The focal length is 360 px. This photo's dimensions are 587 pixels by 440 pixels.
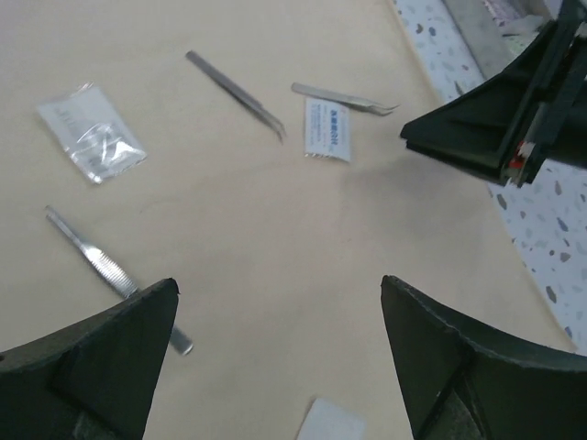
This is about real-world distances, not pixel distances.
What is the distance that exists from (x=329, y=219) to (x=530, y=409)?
0.269m

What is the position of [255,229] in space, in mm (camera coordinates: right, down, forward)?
(-36, 5, 294)

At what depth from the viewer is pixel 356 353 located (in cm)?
29.5

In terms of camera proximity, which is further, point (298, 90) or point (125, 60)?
point (298, 90)

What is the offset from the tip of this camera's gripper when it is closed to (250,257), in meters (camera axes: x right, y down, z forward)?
(-0.031, 0.003, 0.138)

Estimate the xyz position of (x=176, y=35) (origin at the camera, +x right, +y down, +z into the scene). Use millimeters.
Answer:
(-111, -169, 319)

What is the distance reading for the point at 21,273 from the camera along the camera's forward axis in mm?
227

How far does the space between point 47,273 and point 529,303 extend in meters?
0.443

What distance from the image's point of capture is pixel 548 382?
5.2cm

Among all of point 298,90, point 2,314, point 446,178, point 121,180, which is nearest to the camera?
point 2,314

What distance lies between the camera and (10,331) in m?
0.216

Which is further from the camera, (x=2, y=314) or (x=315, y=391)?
(x=315, y=391)

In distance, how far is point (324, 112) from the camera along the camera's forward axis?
1.166 feet

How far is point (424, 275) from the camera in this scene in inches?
13.48

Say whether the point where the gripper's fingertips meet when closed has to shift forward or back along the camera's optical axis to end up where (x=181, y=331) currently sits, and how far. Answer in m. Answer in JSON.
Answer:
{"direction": "forward", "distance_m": 0.103}

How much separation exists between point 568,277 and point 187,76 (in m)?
0.479

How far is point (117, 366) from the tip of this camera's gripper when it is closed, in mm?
68

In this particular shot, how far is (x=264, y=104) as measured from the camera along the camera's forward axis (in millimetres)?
333

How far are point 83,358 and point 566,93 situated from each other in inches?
11.11

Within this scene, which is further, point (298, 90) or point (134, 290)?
point (298, 90)

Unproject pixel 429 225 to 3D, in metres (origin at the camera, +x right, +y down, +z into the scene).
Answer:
(0.132, 0.002, 0.363)

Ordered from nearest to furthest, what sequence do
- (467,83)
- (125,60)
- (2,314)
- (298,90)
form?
(2,314)
(125,60)
(298,90)
(467,83)

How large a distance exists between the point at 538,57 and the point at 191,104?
26.4cm

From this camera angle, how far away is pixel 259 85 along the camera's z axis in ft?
1.105

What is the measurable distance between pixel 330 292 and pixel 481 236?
0.194m

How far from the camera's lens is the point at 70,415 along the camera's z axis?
0.075 metres

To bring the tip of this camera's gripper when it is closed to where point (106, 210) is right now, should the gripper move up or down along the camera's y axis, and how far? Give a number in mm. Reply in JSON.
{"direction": "up", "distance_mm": 34}
